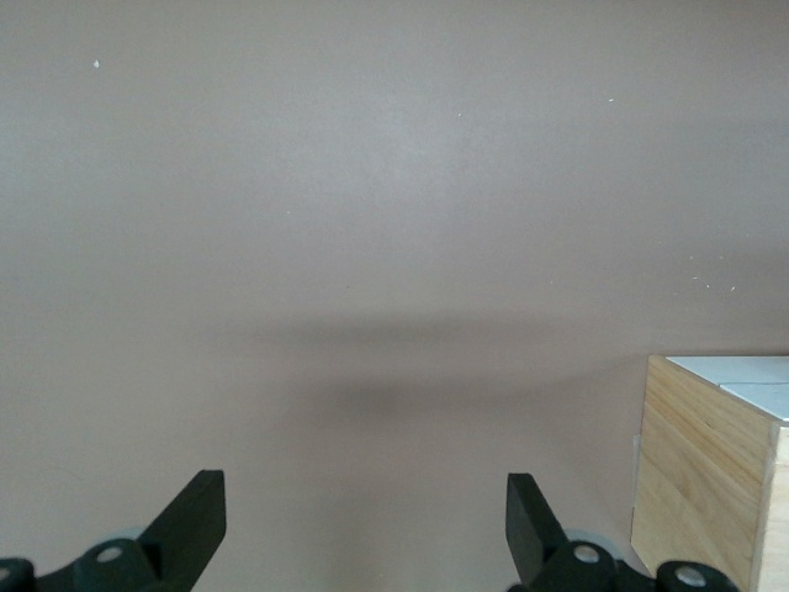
- Estimate how far the box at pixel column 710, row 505 sits to the left or right of the gripper tips.
- 30.8 cm right
- Determine the axial distance between the fingertips and the box.
- 27.5 cm
- In the wrist camera's image, what's the vertical gap between the box and the gripper's pointing direction?
- 15.7 cm down
